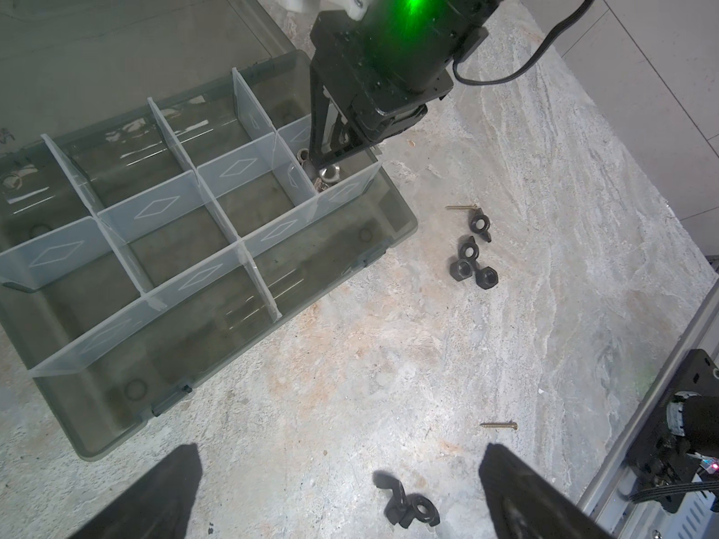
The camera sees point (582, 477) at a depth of 33.2 centimetres.
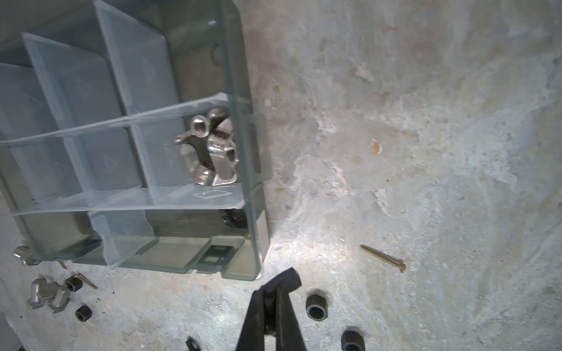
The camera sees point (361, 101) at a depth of 14.8 centimetres.
